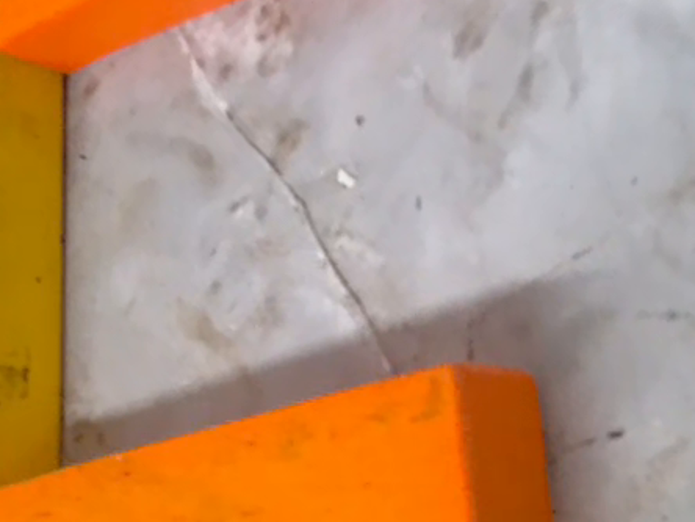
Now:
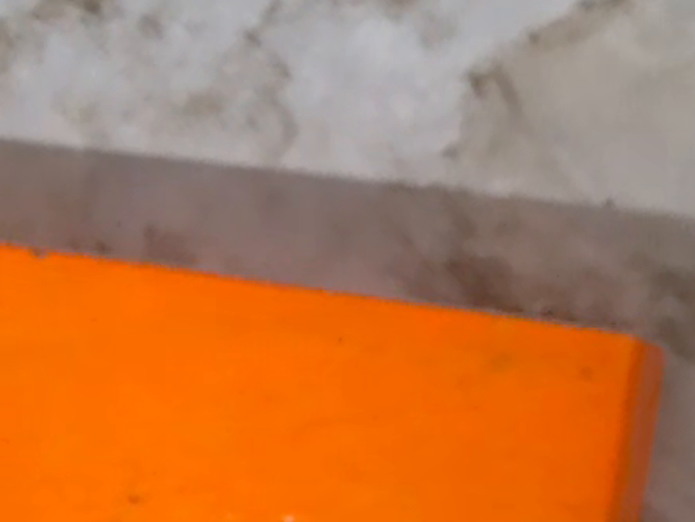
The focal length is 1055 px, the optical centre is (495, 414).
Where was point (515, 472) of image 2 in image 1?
out of view
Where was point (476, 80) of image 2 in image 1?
out of view
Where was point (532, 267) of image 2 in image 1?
out of view
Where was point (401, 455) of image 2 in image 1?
out of view
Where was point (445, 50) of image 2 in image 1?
out of view
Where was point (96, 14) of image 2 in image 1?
out of view
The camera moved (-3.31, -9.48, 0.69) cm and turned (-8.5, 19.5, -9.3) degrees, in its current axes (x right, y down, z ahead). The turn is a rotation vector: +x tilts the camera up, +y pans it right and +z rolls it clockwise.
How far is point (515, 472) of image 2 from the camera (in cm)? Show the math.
In image 1: out of view, so can't triangulate
Estimated depth ≈ 8.2 cm
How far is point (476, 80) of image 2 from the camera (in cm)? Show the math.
In image 1: out of view, so can't triangulate
Estimated depth ≈ 9.8 cm
